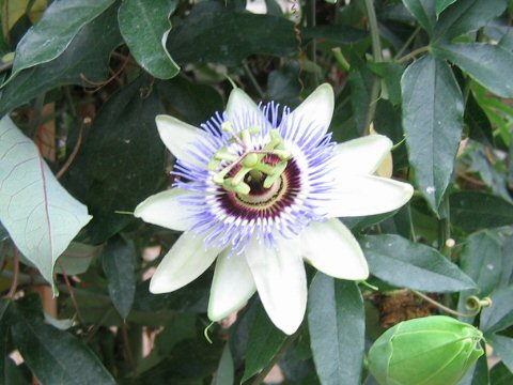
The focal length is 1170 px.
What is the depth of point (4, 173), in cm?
36.0
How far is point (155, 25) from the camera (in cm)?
34.5
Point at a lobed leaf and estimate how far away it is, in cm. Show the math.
Position in the image: (432, 124)
Edges: (429, 56), (437, 214)
Apparent size = sqrt((437 - 429)^2 + (214 - 56)^2) = 158 px
Physical size: about 5.0 cm
Distance = focal length * physical size / apparent size = 1170 * 5.0 / 158 = 37.0 cm
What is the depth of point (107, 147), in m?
0.40
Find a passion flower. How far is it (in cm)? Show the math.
Position in the image: (267, 202)
Edges: (152, 277), (391, 144)
Apparent size = sqrt((391 - 152)^2 + (277 - 144)^2) = 274 px
Physical size: about 8.3 cm
Distance = focal length * physical size / apparent size = 1170 * 8.3 / 274 = 35.4 cm
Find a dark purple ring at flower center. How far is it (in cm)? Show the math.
Position in the image: (264, 196)
Edges: (226, 212), (299, 178)
Apparent size = sqrt((299 - 226)^2 + (212 - 178)^2) = 81 px
Physical size: about 2.5 cm
Distance = focal length * physical size / apparent size = 1170 * 2.5 / 81 = 36.1 cm
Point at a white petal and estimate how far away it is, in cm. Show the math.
Position in the image: (280, 282)
Edges: (262, 243), (294, 330)
Apparent size = sqrt((294 - 262)^2 + (330 - 243)^2) = 93 px
Physical size: about 2.8 cm
Distance = focal length * physical size / apparent size = 1170 * 2.8 / 93 = 35.2 cm
